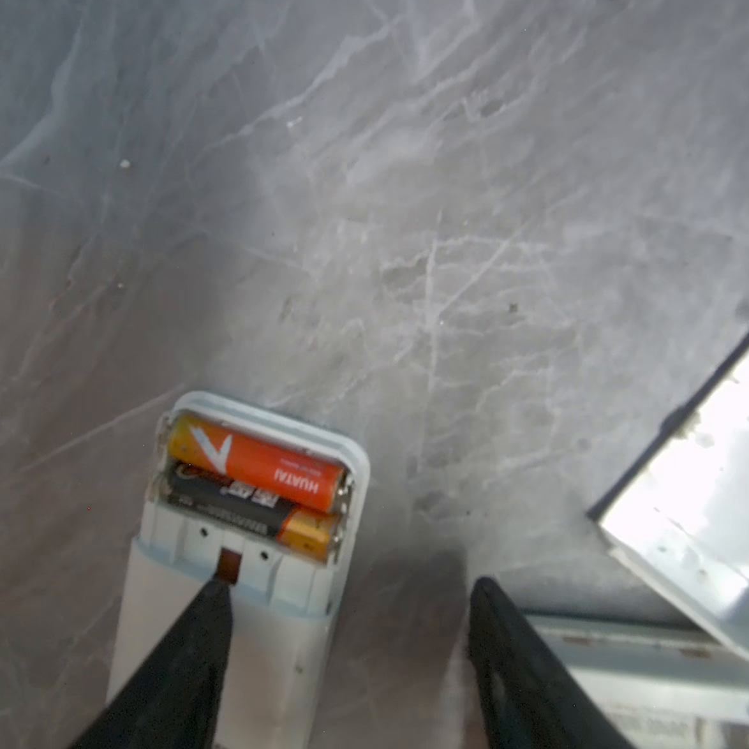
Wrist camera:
Is the orange-red battery seen at (266, 464) aligned with the gripper's pointing axis to within 0.01 m?
no
Does the gripper's current heading miss the black-and-gold battery seen at (245, 507) by a distance exceeding 0.01 m?
yes
Quick question: if the gripper goes left, does it move toward the small white remote seen at (279, 645)?
yes
Which way, up or down in the image, would the orange-red battery seen at (266, 464) have to slide to end up at the small white remote seen at (279, 645)?
down
